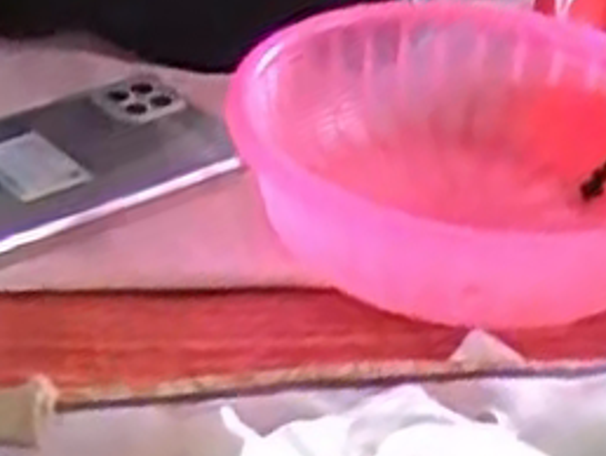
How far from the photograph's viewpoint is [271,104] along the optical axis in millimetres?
571

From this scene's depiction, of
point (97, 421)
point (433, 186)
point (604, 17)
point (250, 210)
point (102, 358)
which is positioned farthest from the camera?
point (604, 17)

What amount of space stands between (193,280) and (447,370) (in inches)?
4.10

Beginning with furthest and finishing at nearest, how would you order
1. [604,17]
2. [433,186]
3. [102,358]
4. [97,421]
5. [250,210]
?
[604,17], [433,186], [250,210], [102,358], [97,421]

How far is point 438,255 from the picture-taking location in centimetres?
45.6

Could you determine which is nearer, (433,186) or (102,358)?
(102,358)

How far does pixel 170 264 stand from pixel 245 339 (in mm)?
47

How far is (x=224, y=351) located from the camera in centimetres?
48.9

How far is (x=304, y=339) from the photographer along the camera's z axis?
0.50 metres

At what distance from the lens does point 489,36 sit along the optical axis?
59.5 centimetres

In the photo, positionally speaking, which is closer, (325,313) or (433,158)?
(325,313)

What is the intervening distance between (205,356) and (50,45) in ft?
0.87

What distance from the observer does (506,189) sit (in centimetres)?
59.8

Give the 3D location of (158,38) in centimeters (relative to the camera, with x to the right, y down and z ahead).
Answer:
(-7.6, -9.9, 76.6)

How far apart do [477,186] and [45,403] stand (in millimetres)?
237

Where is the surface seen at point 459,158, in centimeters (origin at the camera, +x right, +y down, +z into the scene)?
(6.4, -2.8, 60.7)

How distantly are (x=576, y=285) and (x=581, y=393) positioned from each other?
4.3 centimetres

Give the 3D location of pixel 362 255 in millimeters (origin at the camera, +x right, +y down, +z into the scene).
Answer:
(19, 9, 468)

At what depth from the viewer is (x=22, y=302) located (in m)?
0.51

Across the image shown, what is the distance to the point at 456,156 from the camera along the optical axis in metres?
0.61

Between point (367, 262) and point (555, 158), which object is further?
point (555, 158)

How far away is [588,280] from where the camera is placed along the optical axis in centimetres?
48.5
